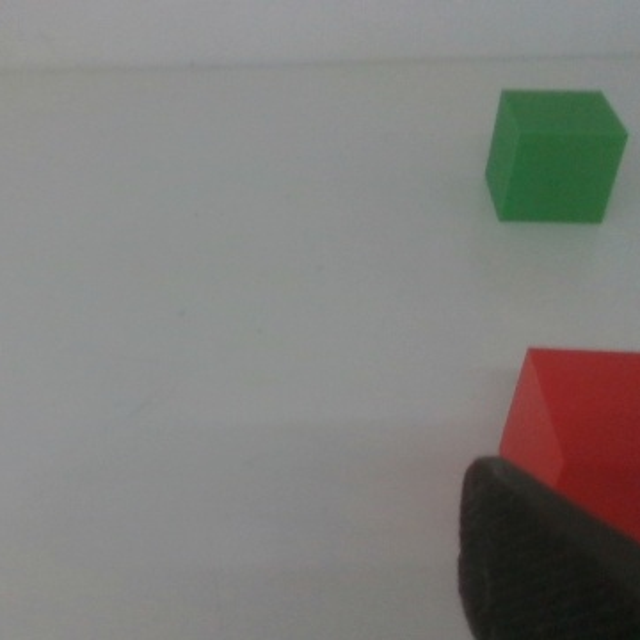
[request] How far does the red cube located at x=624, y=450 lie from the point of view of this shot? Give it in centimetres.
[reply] I'd say 22.2 centimetres.
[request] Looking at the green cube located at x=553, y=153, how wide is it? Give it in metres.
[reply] 0.062 metres
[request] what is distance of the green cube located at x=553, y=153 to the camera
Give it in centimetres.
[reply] Maybe 38.9 centimetres.
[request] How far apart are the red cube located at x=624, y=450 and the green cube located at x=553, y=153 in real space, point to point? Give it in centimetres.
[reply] They're about 21.0 centimetres apart.
